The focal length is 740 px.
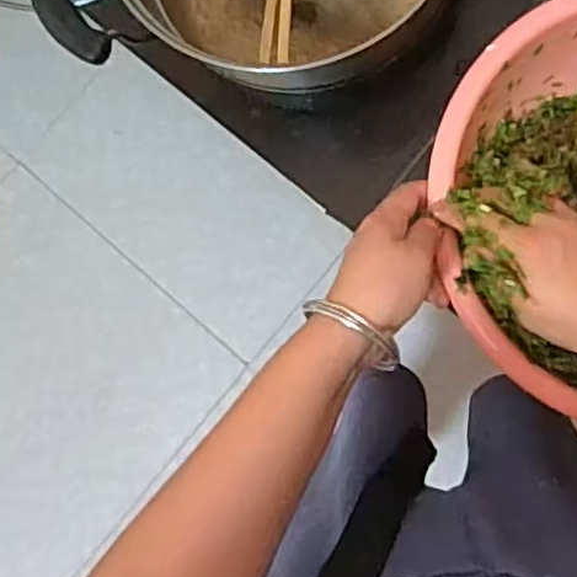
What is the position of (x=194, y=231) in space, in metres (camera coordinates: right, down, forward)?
(-0.169, -0.110, 1.434)

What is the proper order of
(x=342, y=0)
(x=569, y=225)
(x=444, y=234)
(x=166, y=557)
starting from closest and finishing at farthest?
(x=166, y=557) → (x=569, y=225) → (x=444, y=234) → (x=342, y=0)

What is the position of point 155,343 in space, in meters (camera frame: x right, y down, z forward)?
(-0.239, 0.096, 1.469)

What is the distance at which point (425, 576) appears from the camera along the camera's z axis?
0.43 m

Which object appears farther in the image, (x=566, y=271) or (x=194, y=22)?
(x=194, y=22)

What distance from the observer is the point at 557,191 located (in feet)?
1.45

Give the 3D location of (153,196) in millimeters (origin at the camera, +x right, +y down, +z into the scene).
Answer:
(-250, -178, 1454)

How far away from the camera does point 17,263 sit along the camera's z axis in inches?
59.44

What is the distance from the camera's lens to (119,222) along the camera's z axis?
147.6cm

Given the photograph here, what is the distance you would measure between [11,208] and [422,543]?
4.113 ft

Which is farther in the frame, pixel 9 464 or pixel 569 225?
pixel 9 464

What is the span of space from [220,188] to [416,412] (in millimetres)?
826

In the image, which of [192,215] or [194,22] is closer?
[194,22]

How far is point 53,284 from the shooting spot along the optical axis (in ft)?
4.93

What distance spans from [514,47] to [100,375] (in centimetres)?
120.1

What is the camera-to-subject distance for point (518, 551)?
1.453 feet

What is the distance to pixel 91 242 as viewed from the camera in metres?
1.48

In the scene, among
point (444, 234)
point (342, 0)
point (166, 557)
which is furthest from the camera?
point (342, 0)

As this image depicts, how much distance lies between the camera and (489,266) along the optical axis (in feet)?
1.43

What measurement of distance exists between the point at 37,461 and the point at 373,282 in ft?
4.21

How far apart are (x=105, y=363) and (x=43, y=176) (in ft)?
1.24

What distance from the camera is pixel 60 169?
151.6cm

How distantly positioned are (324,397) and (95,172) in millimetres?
1198
